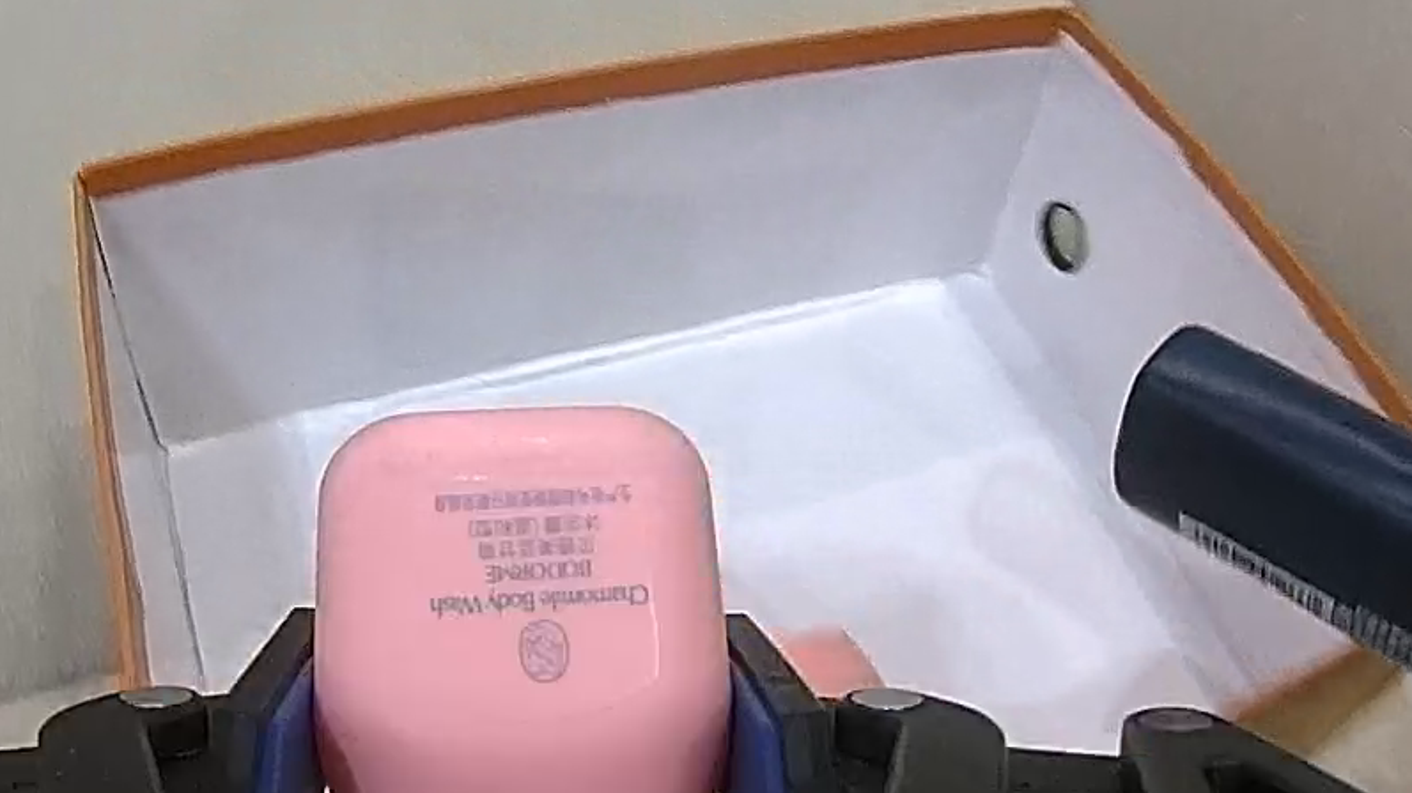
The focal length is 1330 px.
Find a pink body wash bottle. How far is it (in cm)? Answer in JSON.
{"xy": [523, 604], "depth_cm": 12.3}
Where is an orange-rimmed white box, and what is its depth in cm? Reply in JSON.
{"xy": [897, 269], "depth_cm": 43.8}
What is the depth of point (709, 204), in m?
0.391
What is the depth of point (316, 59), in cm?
46.2
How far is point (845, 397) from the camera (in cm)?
41.5
